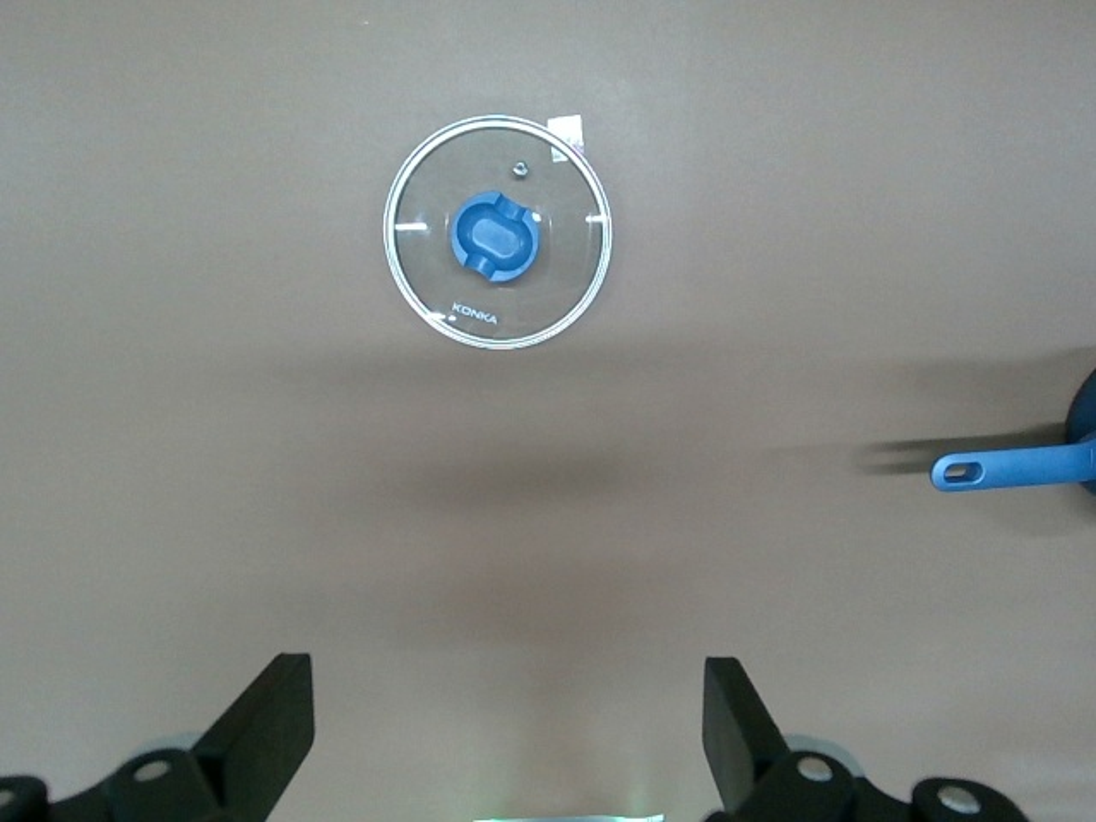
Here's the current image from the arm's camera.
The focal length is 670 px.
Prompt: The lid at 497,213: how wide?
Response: 16.9 cm

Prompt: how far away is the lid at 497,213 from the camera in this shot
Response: 45.1 cm

